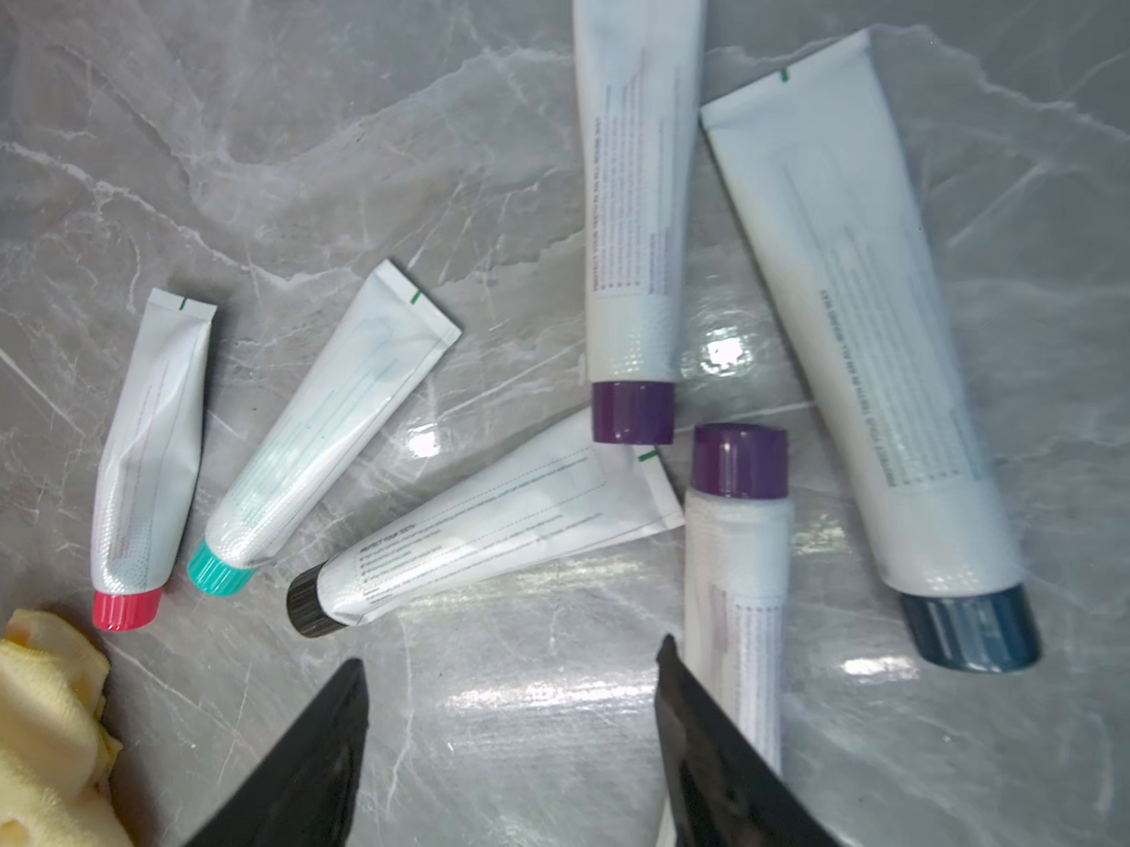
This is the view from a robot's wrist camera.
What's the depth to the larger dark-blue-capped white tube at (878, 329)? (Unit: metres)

0.130 metres.

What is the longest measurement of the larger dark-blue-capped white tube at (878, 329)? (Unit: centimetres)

17.1 centimetres.

